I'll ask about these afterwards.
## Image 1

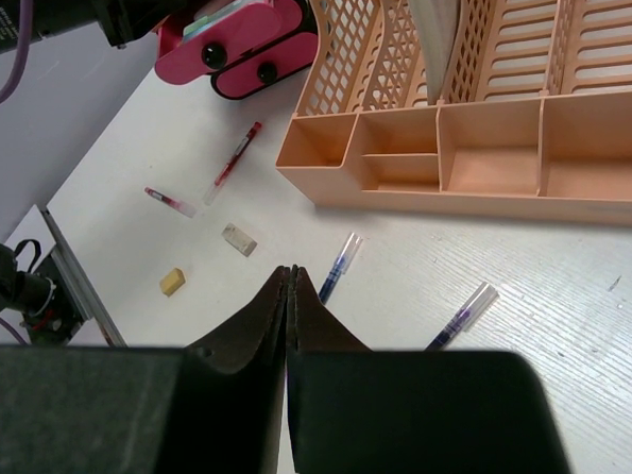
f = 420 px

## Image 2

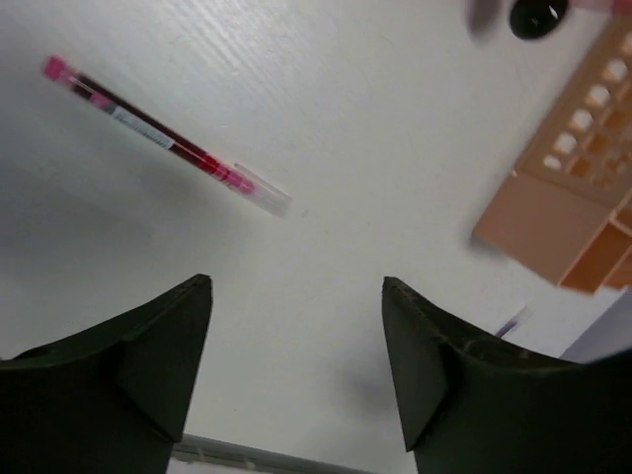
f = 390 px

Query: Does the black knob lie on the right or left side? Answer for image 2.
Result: right
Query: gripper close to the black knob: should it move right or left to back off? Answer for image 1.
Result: right
